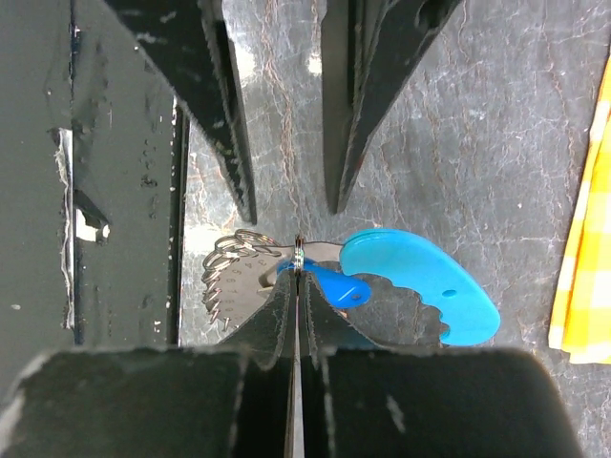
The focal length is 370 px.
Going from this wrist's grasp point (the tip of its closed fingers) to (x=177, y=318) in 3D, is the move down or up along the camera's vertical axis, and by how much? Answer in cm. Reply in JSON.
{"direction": "down", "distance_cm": 3.8}

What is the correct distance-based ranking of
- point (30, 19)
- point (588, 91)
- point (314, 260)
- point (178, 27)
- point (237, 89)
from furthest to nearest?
point (588, 91) > point (30, 19) > point (314, 260) > point (237, 89) > point (178, 27)

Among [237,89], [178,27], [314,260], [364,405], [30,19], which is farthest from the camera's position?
[30,19]

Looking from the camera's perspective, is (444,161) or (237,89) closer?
(237,89)

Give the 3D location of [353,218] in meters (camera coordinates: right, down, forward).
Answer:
(0.032, -0.008, 0.241)

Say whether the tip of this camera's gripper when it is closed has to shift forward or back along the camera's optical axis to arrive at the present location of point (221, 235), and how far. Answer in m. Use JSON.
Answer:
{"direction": "forward", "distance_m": 0.090}

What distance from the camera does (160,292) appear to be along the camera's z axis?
0.24 meters

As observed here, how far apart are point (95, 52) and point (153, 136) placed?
56 millimetres

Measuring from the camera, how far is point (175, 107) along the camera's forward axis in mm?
224

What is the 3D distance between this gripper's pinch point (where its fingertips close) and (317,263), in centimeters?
1.5

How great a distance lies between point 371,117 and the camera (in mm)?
101

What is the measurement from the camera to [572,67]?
0.758ft

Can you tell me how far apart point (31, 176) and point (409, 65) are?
23.4cm

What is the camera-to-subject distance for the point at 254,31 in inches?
8.63

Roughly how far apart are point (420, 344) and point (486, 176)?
4.81 inches

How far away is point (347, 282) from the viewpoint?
16.7 centimetres

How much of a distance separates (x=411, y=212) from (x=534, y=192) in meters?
0.08

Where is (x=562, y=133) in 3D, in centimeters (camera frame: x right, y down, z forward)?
(16.7, -6.2, 23.8)

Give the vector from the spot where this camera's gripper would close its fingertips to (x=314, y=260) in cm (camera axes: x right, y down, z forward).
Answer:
(0.6, -0.8, 0.8)

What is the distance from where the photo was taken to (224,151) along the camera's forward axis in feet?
0.34

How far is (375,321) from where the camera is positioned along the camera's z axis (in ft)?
0.83

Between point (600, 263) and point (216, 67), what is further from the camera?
point (600, 263)

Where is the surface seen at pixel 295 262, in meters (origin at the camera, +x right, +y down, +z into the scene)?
(-0.003, 0.012, 0.141)

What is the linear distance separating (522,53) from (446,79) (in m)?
0.05

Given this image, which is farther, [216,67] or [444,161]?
[444,161]

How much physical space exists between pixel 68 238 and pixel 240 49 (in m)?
0.16

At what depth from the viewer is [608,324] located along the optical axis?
0.829 feet
